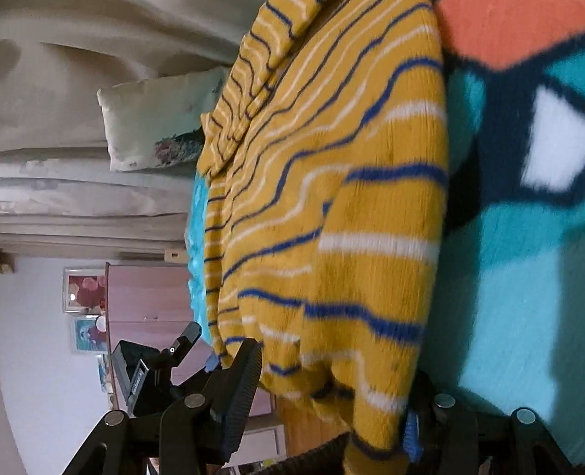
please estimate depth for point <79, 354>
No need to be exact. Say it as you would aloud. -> One hundred sixty-seven centimetres
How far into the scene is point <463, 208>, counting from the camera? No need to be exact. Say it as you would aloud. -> Nine centimetres
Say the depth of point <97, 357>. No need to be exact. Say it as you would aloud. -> One hundred seventy-one centimetres
